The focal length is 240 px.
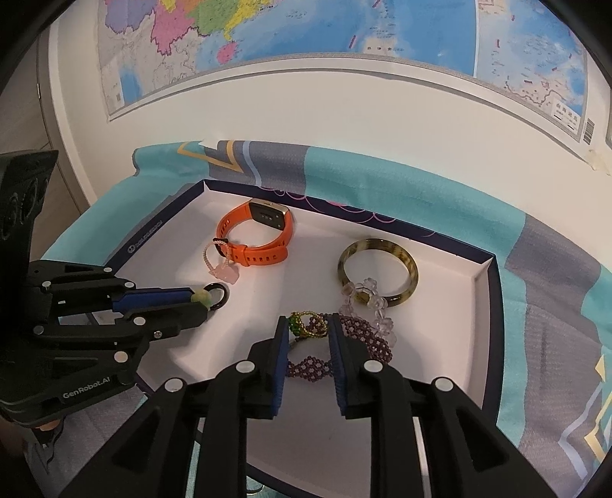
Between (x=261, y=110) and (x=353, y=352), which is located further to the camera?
(x=261, y=110)

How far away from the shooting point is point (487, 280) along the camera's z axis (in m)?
0.143

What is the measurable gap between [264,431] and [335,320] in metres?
0.075

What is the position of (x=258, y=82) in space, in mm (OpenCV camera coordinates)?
(-58, -217, 213)

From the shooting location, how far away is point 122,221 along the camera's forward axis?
0.253 meters

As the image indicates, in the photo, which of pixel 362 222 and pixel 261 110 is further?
pixel 261 110

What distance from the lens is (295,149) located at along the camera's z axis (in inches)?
9.73

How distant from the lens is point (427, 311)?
150mm

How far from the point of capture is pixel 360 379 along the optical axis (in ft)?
0.247

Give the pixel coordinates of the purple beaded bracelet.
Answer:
[367,333]

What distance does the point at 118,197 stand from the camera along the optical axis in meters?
0.312

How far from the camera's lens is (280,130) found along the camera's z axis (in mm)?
251

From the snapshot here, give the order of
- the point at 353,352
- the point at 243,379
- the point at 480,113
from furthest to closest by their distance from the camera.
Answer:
the point at 480,113
the point at 353,352
the point at 243,379

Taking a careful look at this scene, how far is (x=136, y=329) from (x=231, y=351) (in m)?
0.063

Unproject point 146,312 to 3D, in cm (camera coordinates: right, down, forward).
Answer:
(-9.1, 2.6, 10.8)

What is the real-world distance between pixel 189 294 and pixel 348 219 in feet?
0.444

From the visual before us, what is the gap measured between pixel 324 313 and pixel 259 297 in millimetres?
47

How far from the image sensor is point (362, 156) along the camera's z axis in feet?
0.741
